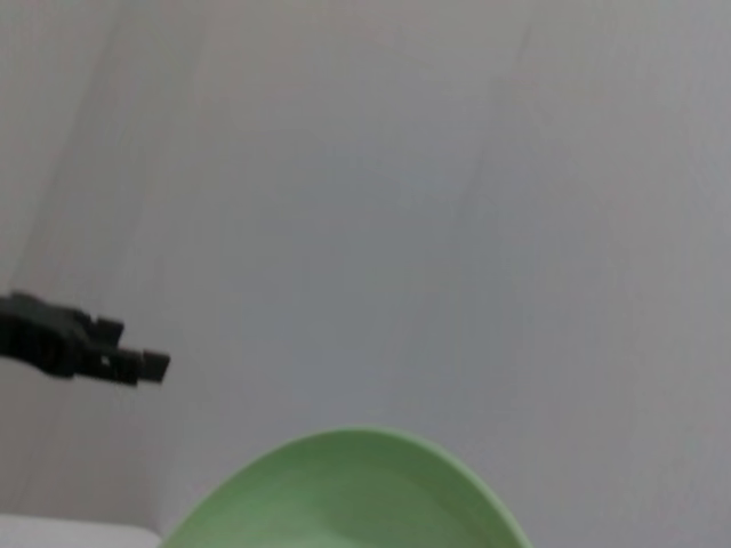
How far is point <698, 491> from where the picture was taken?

It's about 437 millimetres away.

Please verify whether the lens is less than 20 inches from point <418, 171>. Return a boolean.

false

